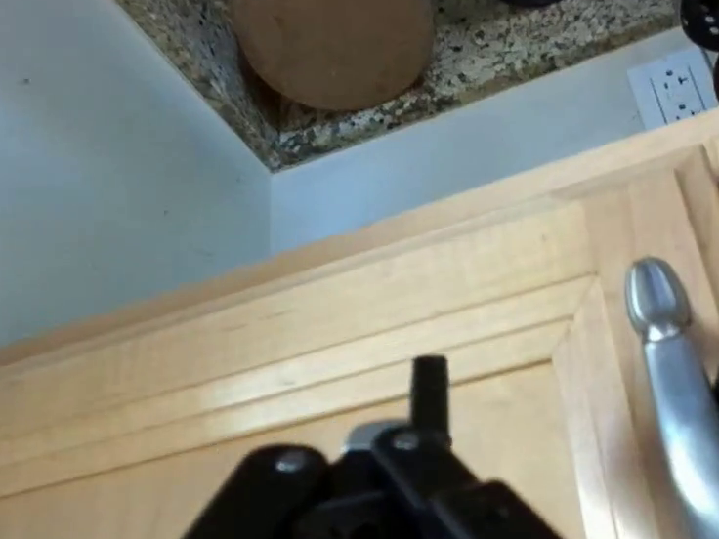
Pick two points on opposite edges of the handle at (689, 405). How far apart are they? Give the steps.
Real size ~ 1.3 cm
Edge pixels: (657, 415), (713, 399)
Size in pixels = sqrt((713 - 657)**2 + (415 - 399)**2) = 58 px
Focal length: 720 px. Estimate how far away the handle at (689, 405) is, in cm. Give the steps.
Distance from the camera = focal length * real size / size in pixels = 720 * 1.3 / 58 = 16.1 cm
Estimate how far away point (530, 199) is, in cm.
23.3
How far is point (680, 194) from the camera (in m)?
0.21
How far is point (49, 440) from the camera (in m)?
0.26
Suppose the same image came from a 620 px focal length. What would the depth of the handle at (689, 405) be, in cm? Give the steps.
Distance from the camera = focal length * real size / size in pixels = 620 * 1.3 / 58 = 13.9 cm
